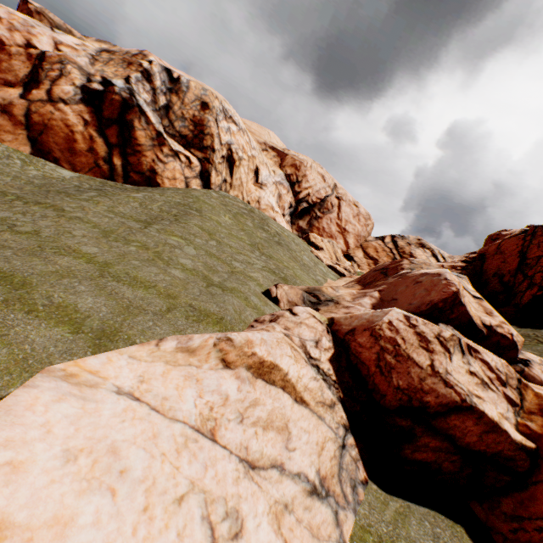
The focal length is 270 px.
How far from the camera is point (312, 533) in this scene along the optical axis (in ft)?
18.7

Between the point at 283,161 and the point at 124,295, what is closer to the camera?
the point at 124,295

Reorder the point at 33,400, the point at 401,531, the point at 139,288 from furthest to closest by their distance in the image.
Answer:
1. the point at 139,288
2. the point at 401,531
3. the point at 33,400

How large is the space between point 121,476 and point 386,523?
6.70 meters

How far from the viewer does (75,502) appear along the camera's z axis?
11.5 feet

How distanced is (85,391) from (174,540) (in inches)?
111

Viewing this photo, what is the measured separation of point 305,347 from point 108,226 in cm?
1276

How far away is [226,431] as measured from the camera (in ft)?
20.2

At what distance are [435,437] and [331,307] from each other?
7.04 meters

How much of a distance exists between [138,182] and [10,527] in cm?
2896

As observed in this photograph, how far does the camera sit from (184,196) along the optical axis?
997 inches

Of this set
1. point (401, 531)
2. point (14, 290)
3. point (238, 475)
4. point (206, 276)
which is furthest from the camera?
point (206, 276)

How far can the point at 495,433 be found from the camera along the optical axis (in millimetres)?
7914

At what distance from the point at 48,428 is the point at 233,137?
35.7 meters

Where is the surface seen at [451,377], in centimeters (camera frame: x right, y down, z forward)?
(592, 350, 892)

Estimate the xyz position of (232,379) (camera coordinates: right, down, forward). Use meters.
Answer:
(-1.06, 2.97, 7.45)

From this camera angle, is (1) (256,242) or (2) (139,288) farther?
(1) (256,242)

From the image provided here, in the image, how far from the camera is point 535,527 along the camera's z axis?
22.2ft

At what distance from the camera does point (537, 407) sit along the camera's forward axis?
29.2ft

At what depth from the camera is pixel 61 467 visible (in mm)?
3707

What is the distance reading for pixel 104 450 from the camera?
4230 millimetres

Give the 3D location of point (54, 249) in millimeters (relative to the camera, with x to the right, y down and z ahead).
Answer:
(-8720, -904, 10922)
